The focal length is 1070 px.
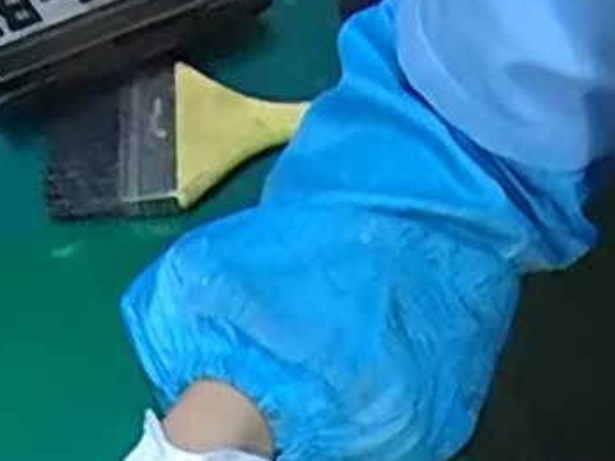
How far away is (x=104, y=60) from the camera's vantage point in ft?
1.705

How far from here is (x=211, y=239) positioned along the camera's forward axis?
36.7 centimetres

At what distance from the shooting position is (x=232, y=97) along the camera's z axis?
52.0 centimetres

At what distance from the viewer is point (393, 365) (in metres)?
0.354

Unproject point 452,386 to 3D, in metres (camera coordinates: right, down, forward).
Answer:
(0.051, 0.055, 0.381)

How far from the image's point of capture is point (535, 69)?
14.28 inches

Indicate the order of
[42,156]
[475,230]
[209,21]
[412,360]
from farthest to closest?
1. [209,21]
2. [42,156]
3. [475,230]
4. [412,360]

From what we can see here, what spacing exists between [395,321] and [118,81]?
219 millimetres

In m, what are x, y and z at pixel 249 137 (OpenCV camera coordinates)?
(-0.027, -0.043, 0.501)

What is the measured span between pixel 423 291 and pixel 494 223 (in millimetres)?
45

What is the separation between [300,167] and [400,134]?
0.042m

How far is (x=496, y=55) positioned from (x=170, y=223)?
18.2 centimetres

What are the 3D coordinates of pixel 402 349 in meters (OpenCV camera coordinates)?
(0.031, 0.040, 0.359)

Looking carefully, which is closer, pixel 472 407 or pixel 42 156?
pixel 472 407

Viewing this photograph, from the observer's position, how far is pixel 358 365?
1.133 ft

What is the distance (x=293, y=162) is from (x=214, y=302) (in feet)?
0.363

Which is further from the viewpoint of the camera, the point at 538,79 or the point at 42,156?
the point at 42,156

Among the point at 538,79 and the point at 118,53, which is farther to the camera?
the point at 118,53

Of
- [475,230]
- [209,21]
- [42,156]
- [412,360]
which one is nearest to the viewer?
[412,360]

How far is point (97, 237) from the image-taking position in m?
0.473

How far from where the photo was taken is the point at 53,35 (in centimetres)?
53.6

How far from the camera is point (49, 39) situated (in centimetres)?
53.5
